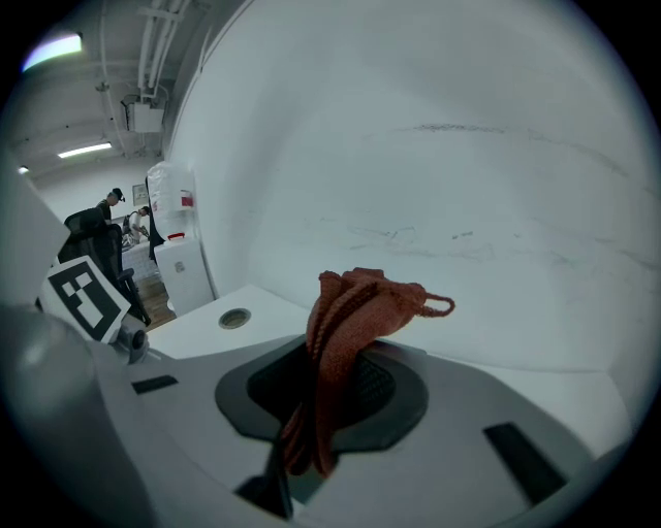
| farther item, pixel x=396, y=248 vs pixel x=422, y=210 | pixel x=396, y=248 |
| camera range to pixel x=397, y=229 | 19.7 cm |
| pixel x=440, y=188 range from camera | 15.3 cm |
